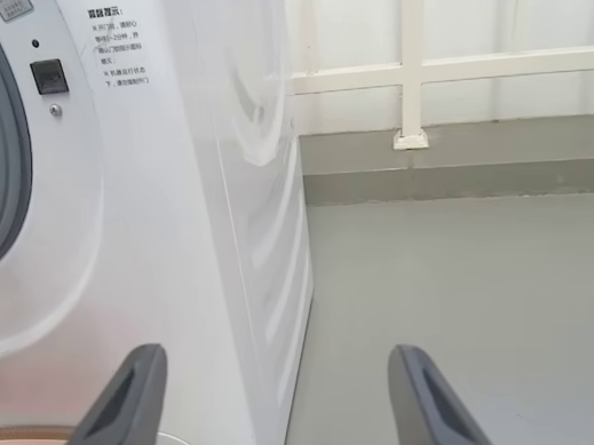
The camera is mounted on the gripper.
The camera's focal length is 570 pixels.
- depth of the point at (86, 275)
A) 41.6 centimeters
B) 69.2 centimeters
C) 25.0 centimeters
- A) 41.6 centimeters
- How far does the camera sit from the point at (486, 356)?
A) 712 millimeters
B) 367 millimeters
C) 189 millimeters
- A) 712 millimeters
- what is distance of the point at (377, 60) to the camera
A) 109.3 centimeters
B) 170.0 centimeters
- A) 109.3 centimeters
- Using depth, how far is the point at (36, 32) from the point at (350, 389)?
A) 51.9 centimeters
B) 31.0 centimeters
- A) 51.9 centimeters
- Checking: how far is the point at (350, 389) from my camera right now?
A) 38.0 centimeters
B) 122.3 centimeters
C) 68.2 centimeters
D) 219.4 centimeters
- C) 68.2 centimeters
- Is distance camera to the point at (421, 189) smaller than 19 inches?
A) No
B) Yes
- A) No
